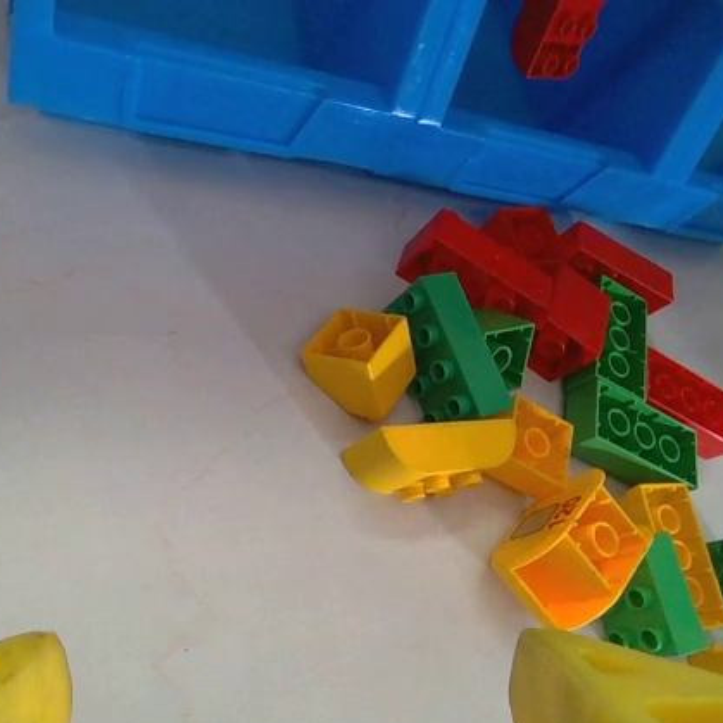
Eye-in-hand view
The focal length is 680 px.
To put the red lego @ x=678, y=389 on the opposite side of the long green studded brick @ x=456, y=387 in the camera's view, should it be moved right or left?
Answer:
left
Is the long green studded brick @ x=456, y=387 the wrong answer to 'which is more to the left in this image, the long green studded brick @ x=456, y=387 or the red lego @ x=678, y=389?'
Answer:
no
